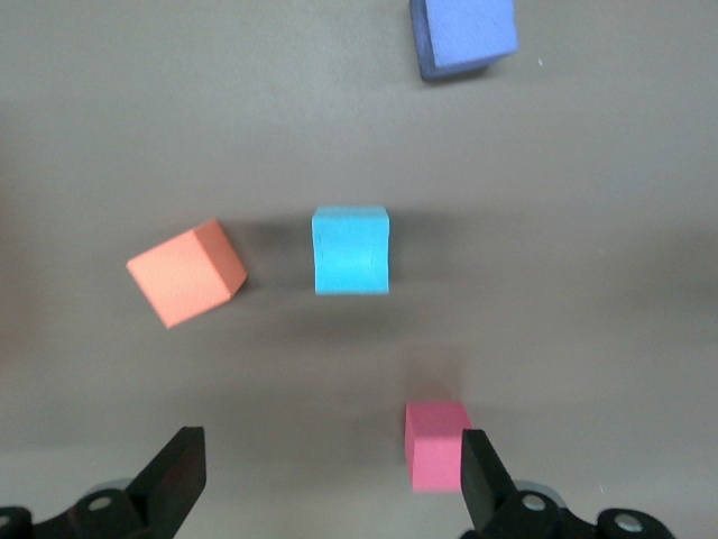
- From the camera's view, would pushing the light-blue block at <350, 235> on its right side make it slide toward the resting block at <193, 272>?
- Yes
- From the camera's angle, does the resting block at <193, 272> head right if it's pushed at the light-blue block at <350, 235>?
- Yes
